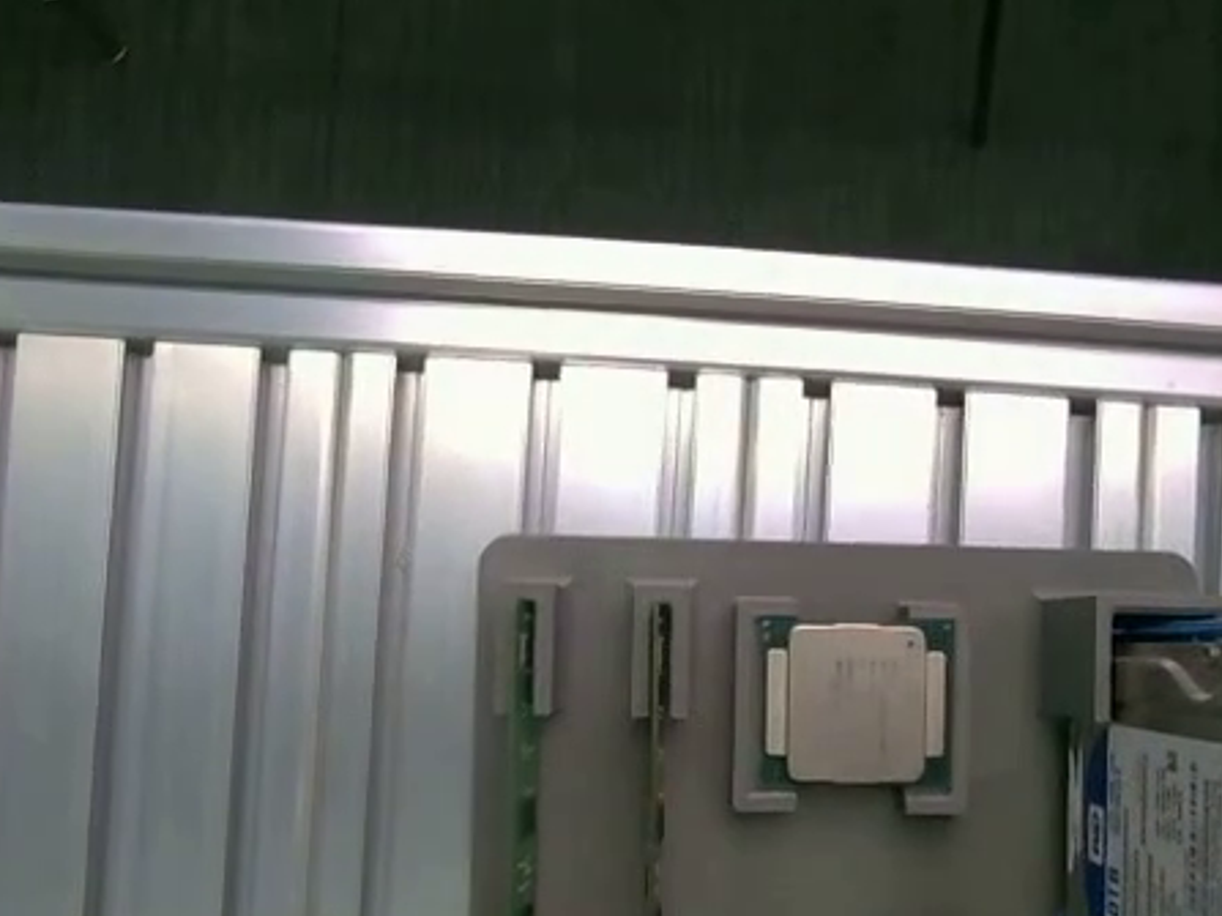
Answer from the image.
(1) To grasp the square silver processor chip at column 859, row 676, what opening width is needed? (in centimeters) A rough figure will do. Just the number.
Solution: 4
